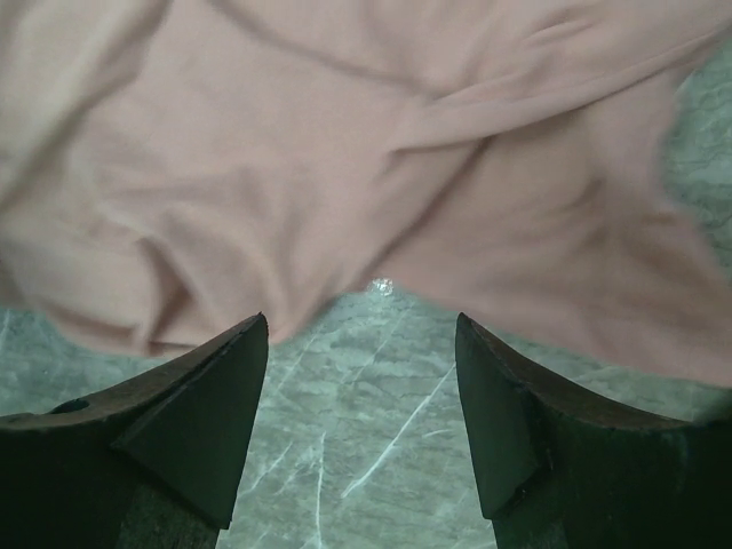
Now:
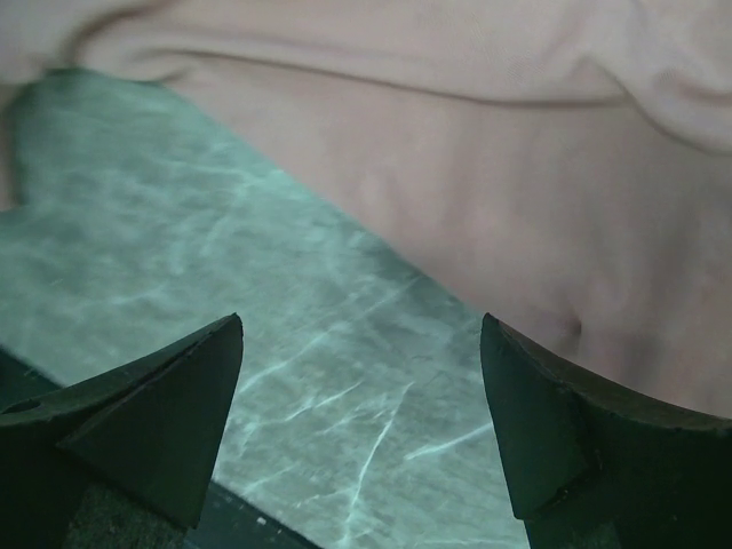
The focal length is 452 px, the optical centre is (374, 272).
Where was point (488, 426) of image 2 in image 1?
[386, 452]
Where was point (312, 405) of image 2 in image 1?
[266, 470]
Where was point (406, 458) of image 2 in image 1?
[342, 496]
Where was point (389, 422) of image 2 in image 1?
[321, 469]
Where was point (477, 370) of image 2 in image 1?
[363, 409]
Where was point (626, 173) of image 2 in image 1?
[392, 256]
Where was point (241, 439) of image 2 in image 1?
hidden
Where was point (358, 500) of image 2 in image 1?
[322, 545]
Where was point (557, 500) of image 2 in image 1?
on the gripper
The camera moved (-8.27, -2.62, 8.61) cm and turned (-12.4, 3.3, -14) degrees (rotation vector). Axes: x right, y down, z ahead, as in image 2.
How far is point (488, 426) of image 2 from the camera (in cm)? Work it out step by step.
In image 1: (386, 452)
Lens distortion: small
Corrected for the turn = (386, 452) rotated by (12.4, -3.3, 14) degrees = (330, 342)
Shift in x = 330 − 488 = -158 px
Pixels from centre = 330 − 374 = -44 px
Depth = (focal length × move right − pixels from centre × move ahead) / shift = (452 × (-8.27) − (-44) × 8.61) / (-158) = (-3738.04 − (-378.84)) / (-158) = -3359.2 / (-158) = 21.3 cm
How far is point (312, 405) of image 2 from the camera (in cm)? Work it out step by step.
In image 1: (266, 470)
Lens distortion: small
Corrected for the turn = (266, 470) rotated by (12.4, -3.3, 14) degrees = (214, 332)
Shift in x = 214 − 312 = -98 px
Pixels from centre = 214 − 374 = -160 px
Depth = (focal length × move right − pixels from centre × move ahead) / shift = (452 × (-8.27) − (-160) × 8.61) / (-98) = (-3738.04 − (-1377.6)) / (-98) = -2360.44 / (-98) = 24.1 cm
